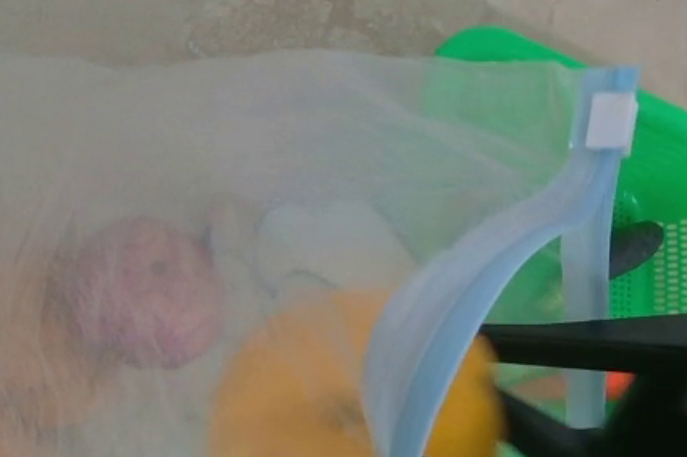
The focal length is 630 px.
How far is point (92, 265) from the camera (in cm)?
32.3
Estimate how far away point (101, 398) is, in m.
0.320
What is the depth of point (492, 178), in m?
0.456
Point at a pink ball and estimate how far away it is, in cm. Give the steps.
Pixel: (146, 289)
Edges: (76, 259), (222, 329)
Size in pixels = √((222 − 76)² + (329 − 259)²) = 162 px
Actual size ≈ 8.4 cm
Depth = focal length × actual size ÷ size in pixels = 630 × 8.4 ÷ 162 = 32.7 cm
